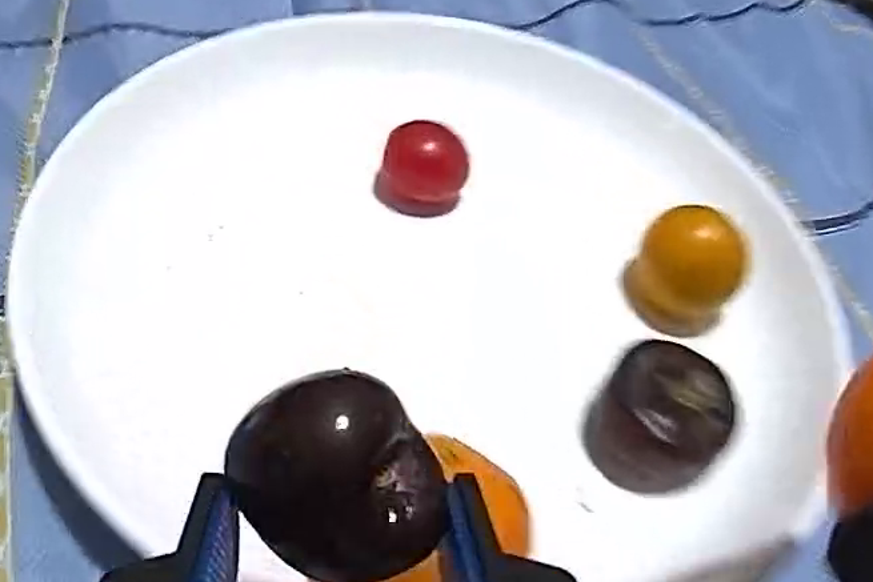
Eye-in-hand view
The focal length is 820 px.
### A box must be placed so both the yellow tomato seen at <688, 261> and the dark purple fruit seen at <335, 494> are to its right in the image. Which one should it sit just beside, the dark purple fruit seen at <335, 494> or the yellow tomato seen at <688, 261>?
The dark purple fruit

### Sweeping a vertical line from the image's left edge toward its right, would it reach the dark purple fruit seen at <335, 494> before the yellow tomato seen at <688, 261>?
Yes

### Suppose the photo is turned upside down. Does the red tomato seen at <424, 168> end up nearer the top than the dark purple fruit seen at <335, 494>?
No

